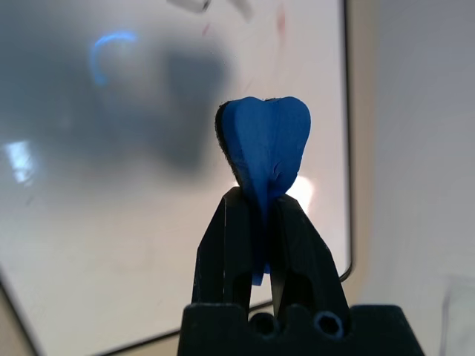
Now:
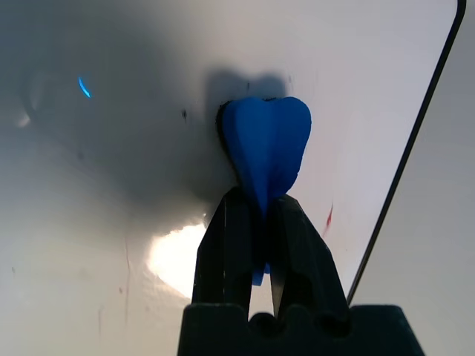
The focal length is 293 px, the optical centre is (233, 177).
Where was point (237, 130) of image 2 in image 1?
on the gripper
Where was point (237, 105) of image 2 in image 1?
on the gripper
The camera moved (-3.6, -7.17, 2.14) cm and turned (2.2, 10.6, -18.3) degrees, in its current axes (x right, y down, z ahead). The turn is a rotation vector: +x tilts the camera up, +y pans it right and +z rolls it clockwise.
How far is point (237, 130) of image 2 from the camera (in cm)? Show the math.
Same point in image 1: it moves with the camera, so can't triangulate
Estimated depth ≈ 10.0 cm
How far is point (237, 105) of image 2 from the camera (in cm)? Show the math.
Same point in image 1: it moves with the camera, so can't triangulate
Estimated depth ≈ 10.0 cm
